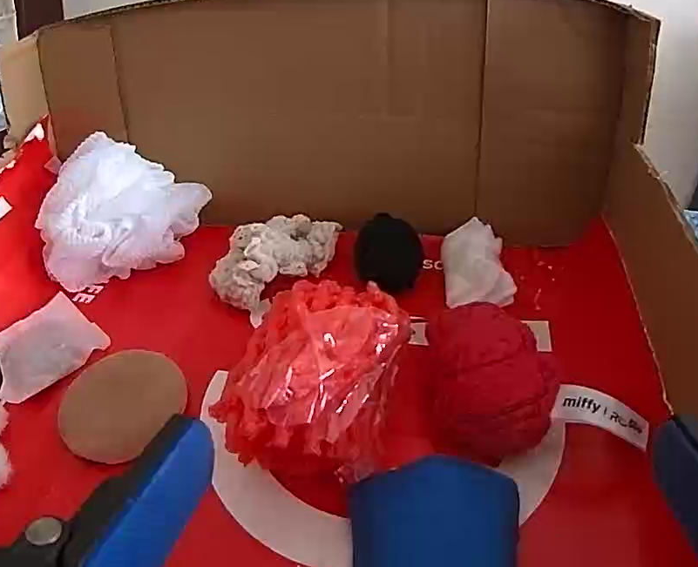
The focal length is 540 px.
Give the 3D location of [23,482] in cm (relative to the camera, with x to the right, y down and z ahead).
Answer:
(-12.7, 7.5, 16.7)

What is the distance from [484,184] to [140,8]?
217 mm

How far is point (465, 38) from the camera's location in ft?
0.757

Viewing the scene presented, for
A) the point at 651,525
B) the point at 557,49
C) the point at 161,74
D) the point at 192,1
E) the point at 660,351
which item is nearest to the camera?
the point at 651,525

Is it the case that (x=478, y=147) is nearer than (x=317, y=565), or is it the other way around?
(x=317, y=565)

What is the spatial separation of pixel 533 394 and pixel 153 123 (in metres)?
0.256

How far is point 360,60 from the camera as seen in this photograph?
0.816ft

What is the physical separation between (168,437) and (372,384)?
0.074m

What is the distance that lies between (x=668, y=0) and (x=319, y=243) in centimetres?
119.6

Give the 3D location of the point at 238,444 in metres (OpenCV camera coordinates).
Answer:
(-0.033, 0.046, 0.148)

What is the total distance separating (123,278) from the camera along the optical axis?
0.278m

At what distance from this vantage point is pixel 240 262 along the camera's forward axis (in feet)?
0.785

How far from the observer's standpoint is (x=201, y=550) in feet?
0.492

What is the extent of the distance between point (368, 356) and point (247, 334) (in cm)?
9.2

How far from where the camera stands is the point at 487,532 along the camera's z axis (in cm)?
13.7

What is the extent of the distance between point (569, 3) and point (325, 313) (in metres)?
0.179

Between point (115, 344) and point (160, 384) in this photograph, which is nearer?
point (160, 384)

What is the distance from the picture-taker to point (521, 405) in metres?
0.160

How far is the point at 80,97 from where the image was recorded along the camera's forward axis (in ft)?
0.969

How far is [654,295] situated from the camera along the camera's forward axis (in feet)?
0.574

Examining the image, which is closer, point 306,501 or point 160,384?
point 306,501

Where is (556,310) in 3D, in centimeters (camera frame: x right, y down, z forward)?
(9.7, 1.3, 23.8)

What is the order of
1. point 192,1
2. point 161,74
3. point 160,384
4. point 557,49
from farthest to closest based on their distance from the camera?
point 161,74 > point 192,1 > point 557,49 > point 160,384
